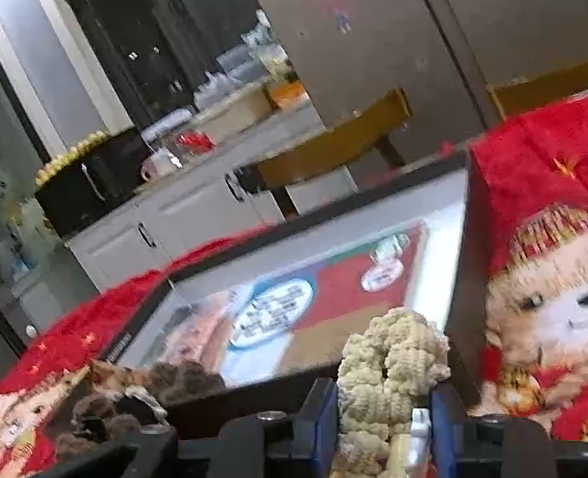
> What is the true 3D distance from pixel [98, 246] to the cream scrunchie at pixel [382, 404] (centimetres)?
228.3
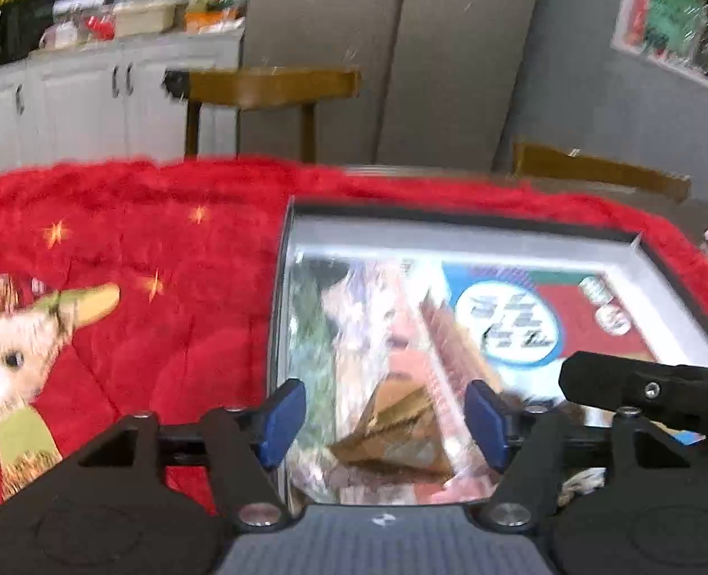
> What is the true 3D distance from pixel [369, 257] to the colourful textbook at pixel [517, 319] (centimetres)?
11.2
